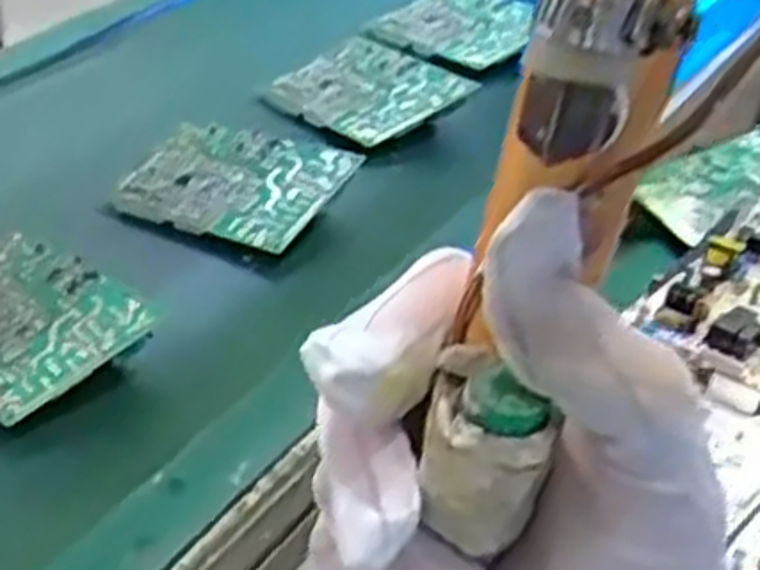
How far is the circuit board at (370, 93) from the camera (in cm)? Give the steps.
Edges: (261, 97), (478, 86)
Real size ~ 15.7 cm
Size in the image = sqrt((478 - 261)**2 + (97 - 86)**2) = 217 px
Focal length ~ 1160 px
Distance from the camera = focal length * real size / size in the image = 1160 * 15.7 / 217 = 83.9 cm
